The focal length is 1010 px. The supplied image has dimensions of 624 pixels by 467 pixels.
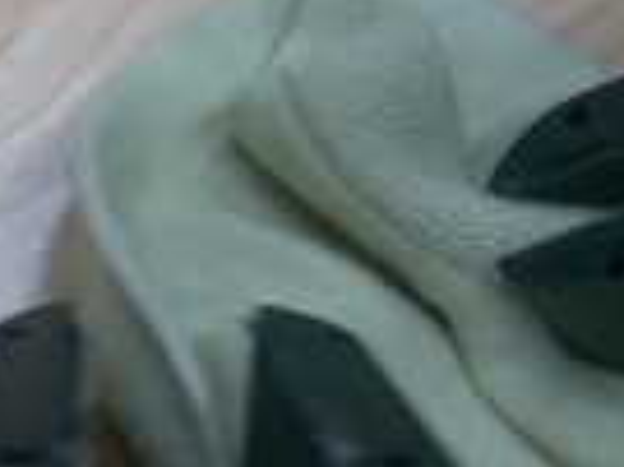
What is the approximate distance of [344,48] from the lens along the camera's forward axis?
0.111 meters

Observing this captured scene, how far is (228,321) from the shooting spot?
0.102 metres

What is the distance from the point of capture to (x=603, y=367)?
11.1 cm

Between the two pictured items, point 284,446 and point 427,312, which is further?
point 427,312

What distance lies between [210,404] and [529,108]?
60mm

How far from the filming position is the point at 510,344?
0.364 feet

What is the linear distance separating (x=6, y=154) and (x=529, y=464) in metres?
0.072

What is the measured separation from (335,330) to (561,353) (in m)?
0.029

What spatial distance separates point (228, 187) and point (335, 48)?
19 millimetres

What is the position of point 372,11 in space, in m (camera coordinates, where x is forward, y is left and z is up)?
(0.134, -0.006, 0.027)

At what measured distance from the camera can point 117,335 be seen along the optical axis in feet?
0.310

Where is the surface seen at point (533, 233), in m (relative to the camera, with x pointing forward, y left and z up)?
(0.108, -0.021, 0.000)

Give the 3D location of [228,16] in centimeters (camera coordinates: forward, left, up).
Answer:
(14.2, 1.2, 2.9)

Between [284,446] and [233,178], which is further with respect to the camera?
[233,178]

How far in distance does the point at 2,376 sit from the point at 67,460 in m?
0.013

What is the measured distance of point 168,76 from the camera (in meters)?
0.122

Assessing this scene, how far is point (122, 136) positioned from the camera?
11.2 centimetres

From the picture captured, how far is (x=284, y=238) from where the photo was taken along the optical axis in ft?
0.373

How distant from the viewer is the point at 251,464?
0.295 ft
